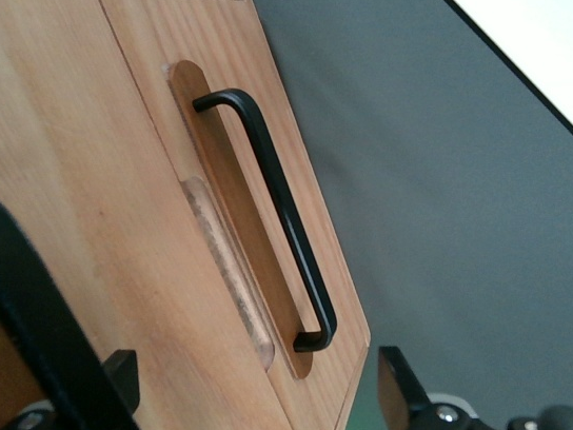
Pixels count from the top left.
What's farther from the viewpoint: the surface at (323, 118) or the surface at (4, 177)? Answer: the surface at (323, 118)
What's farther from the viewpoint: the surface at (533, 335) or the surface at (111, 255)? Answer: the surface at (533, 335)
What's farther from the viewpoint: the surface at (349, 91) or the surface at (98, 427)? Answer: the surface at (349, 91)
So how far away from us is the surface at (75, 67) in this picture? Answer: 6.2 inches
what's the real distance the surface at (533, 335) to the surface at (75, 67) Answer: 14.9 inches
